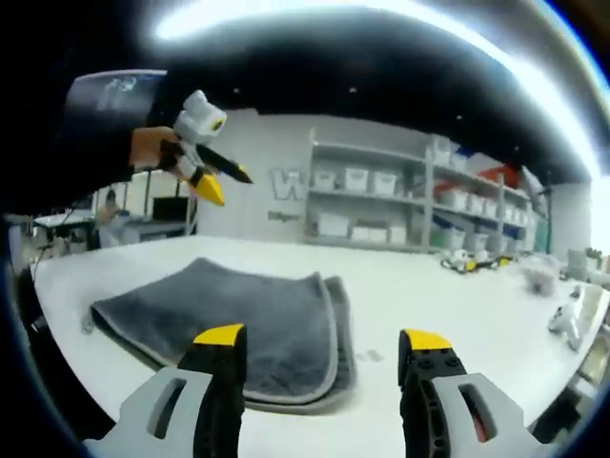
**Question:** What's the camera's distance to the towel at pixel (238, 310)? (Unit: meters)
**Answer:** 0.28

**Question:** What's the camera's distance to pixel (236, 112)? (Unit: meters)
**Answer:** 2.64

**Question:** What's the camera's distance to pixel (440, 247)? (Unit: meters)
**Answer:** 2.45

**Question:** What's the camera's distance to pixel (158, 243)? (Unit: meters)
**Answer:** 0.74

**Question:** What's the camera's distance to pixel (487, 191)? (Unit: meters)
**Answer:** 2.54

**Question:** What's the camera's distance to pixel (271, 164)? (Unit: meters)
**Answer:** 2.79

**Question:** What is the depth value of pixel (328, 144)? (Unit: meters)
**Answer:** 2.16

